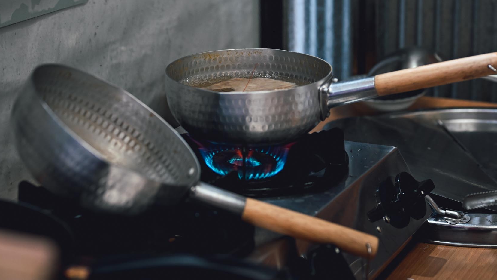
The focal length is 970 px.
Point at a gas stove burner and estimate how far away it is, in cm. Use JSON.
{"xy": [274, 164], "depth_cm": 109.6}
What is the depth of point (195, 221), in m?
0.973
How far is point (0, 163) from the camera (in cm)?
117.3
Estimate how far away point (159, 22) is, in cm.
145.7
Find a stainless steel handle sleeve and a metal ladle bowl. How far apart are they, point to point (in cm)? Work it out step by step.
Stainless steel handle sleeve: at (218, 197), depth: about 95.3 cm
Metal ladle bowl: at (400, 64), depth: about 154.3 cm
Gap in the image plane: about 30.7 cm
Depth gap = 154.3 - 95.3 = 59.0 cm
Total distance = sqrt(gap in the image plane^2 + depth gap^2) = sqrt(30.7^2 + 59.0^2) = 66.5 cm
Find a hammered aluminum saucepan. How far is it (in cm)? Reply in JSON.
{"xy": [131, 158], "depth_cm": 101.8}
